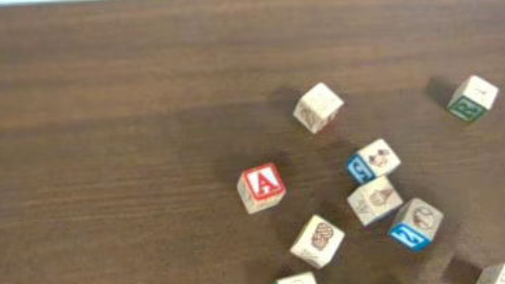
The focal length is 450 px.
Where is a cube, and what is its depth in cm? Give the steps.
Location: (416, 220)
Edge pixels: (405, 245), (427, 202)
Apparent size = sqrt((427 - 405)**2 + (245 - 202)**2) = 48 px
Actual size ~ 4.3 cm
Depth = focal length * actual size / apparent size = 450 * 4.3 / 48 = 40.3 cm
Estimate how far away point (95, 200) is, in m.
0.401
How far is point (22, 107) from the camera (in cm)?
42.9
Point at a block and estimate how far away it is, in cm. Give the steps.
Location: (315, 247)
Edge pixels: (306, 260), (329, 223)
Apparent size = sqrt((329 - 306)**2 + (260 - 223)**2) = 44 px
Actual size ~ 3.6 cm
Depth = focal length * actual size / apparent size = 450 * 3.6 / 44 = 36.8 cm
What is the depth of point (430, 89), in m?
0.492
